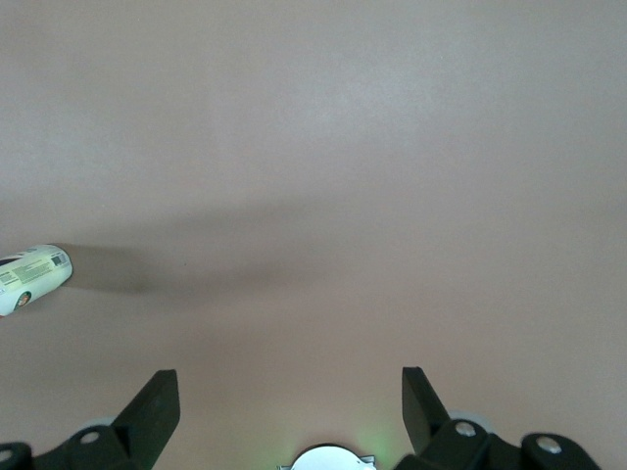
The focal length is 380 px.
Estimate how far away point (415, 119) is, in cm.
57.7
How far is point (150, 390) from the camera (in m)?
0.131
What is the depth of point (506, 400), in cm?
69.8
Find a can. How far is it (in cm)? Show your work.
Position in the image: (34, 275)
Endpoints: (17, 254), (41, 297)
Apparent size = sqrt((41 - 17)**2 + (297 - 254)**2) = 49 px
True size ~ 7.1 cm
Distance from the camera = focal length * true size / apparent size = 380 * 7.1 / 49 = 55.1 cm
